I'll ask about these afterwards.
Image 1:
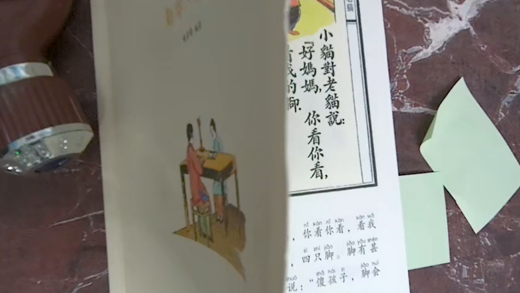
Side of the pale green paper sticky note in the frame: right.
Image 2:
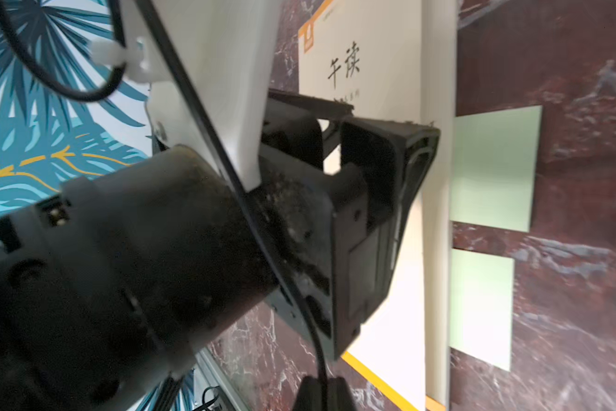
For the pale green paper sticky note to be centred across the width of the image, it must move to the left.
